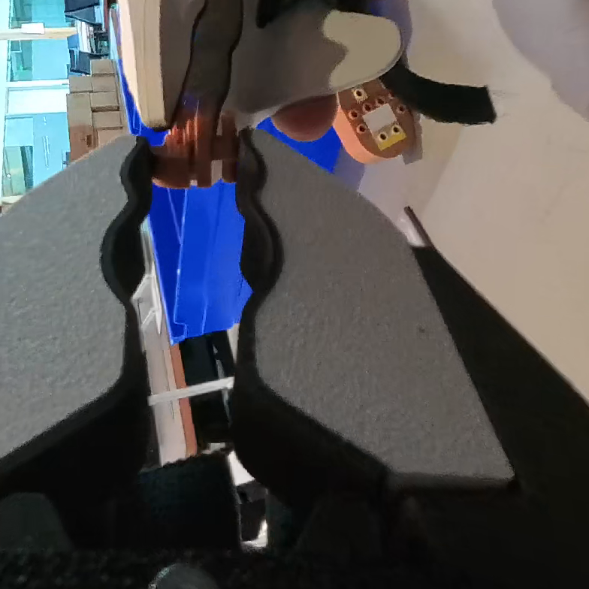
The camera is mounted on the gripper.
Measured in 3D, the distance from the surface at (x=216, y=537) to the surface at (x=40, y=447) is 3.4 centimeters.
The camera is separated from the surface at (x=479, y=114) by 20.5 centimeters.
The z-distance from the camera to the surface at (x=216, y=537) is 8.9 centimeters.
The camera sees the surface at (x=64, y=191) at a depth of 9.8 centimeters.
